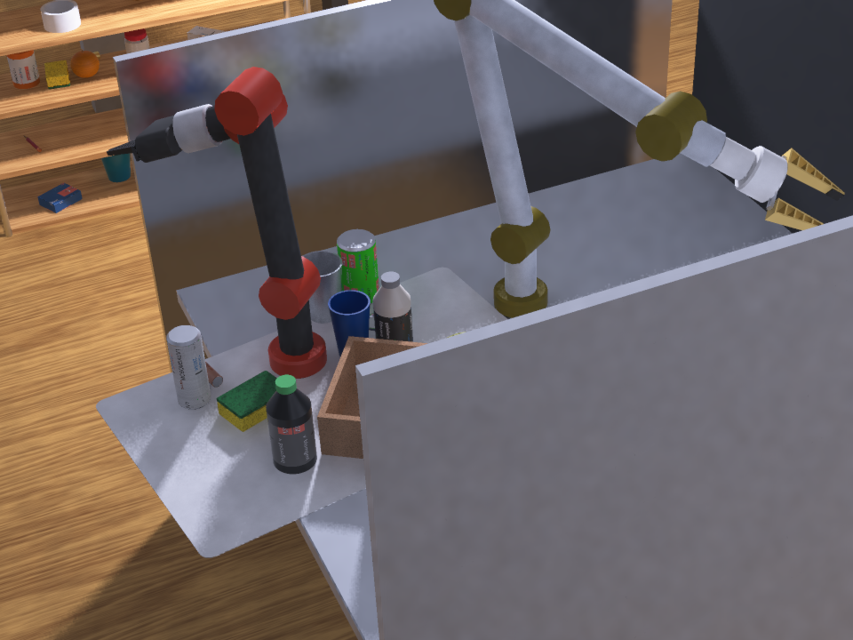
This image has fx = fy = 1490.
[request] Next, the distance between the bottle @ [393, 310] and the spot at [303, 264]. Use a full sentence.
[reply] The real-world distance between the bottle @ [393, 310] and the spot at [303, 264] is approximately 0.16 metres.
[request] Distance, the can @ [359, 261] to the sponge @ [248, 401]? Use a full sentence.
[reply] The real-world distance between the can @ [359, 261] and the sponge @ [248, 401] is approximately 0.33 metres.
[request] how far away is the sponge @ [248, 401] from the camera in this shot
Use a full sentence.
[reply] The distance between the lens and the sponge @ [248, 401] is 2.33 metres.
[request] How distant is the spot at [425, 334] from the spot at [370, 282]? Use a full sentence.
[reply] The Euclidean distance from the spot at [370, 282] to the spot at [425, 334] measures 0.14 metres.
